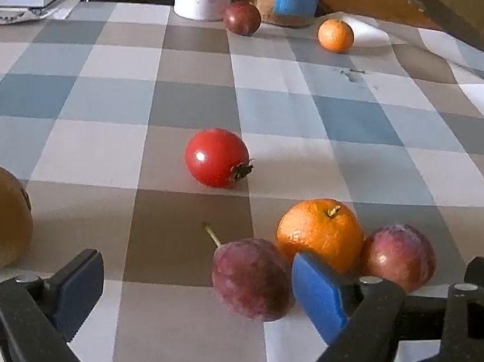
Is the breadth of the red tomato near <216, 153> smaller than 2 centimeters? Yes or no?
No.

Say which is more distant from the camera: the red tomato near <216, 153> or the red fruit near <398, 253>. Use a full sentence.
Comparing the red fruit near <398, 253> and the red tomato near <216, 153>, the more distant object is the red tomato.

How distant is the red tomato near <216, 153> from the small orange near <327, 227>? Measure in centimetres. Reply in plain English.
Straight-line distance, the small orange near <327, 227> to the red tomato near <216, 153>: 7.4 centimeters.

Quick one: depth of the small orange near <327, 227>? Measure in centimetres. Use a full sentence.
The distance from the camera to the small orange near <327, 227> is 19.1 centimeters.

